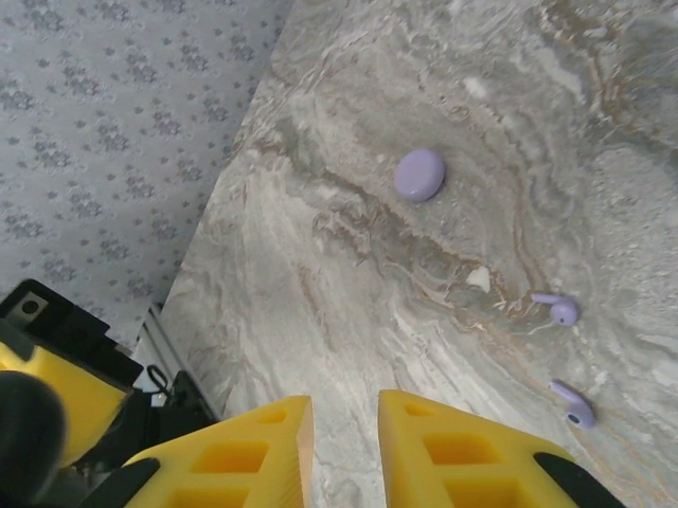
Prompt: Going from the top of the image toward the bottom, which do you get to later: the lilac round disc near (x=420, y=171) or the lilac earbud near (x=564, y=309)? Answer in JSON.
Response: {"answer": "the lilac earbud"}

Prompt: Once the image is turned upside down by a half-turn rotation, is the lilac round disc on the right or left of the lilac earbud near (x=564, y=309)? Answer in JSON.
Response: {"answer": "right"}

Prompt: Poking the lilac earbud near (x=564, y=309) so it drifts away from the lilac round disc: right or left side, as the camera sees it? Answer in JSON.
Response: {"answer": "left"}

Prompt: Scanning this photo from bottom to top, which of the lilac round disc or the lilac earbud near (x=564, y=309) do you reach last? Answer in JSON.
Response: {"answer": "the lilac round disc"}

